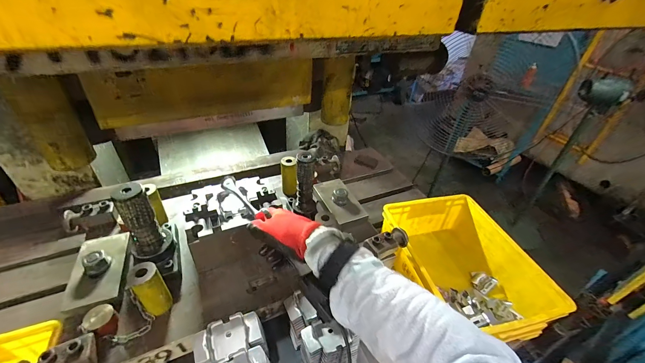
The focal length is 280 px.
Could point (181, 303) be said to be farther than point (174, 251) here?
No

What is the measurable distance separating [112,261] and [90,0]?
546mm

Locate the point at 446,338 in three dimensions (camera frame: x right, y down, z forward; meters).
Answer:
(0.119, 0.151, 0.265)

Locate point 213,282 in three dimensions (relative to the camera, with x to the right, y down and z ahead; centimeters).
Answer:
(-19.9, 18.4, 50.4)

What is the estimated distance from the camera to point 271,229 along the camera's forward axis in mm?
383

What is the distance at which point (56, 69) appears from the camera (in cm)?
22.7

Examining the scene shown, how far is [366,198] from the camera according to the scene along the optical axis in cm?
104.2

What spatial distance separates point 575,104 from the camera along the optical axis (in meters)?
1.97

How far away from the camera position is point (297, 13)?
0.14m

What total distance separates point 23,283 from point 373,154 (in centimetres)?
109.6

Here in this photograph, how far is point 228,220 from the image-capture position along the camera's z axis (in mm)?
516

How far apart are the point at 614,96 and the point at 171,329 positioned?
2.26 meters

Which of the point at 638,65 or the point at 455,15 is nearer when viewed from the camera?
the point at 455,15

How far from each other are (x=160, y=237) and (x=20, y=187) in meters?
0.56

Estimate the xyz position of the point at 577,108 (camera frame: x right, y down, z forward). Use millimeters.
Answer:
(1798, -514, 1945)

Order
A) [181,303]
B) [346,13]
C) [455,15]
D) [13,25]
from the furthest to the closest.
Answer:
[181,303] → [455,15] → [346,13] → [13,25]

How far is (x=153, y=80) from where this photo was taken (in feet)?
0.94

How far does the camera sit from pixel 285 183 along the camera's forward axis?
27.47 inches

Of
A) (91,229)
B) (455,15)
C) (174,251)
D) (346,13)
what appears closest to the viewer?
(346,13)

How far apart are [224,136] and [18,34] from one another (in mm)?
1235

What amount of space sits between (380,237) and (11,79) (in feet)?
1.81

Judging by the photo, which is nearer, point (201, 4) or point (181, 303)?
point (201, 4)

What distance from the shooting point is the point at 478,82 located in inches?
57.50
